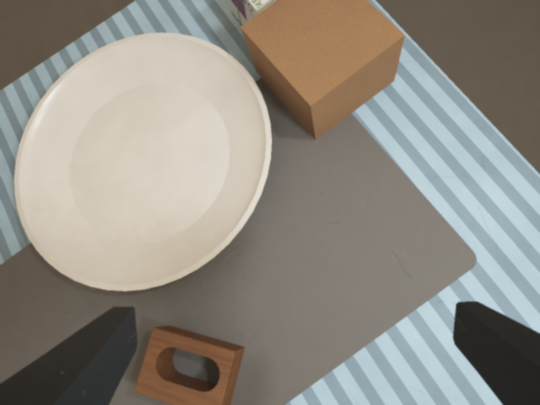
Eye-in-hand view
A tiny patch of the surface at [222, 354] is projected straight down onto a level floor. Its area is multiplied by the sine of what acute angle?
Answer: 90 deg
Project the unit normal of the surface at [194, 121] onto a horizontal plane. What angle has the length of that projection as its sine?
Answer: 0 deg
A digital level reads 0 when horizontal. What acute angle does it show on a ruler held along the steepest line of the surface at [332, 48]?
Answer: 0 deg
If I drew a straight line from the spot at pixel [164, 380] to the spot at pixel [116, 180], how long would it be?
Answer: 19 centimeters
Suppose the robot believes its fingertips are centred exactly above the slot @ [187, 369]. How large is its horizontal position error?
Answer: 11 centimeters
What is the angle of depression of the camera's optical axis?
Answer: 72 deg
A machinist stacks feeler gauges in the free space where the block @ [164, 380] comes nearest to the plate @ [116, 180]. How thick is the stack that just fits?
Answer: 3 centimeters
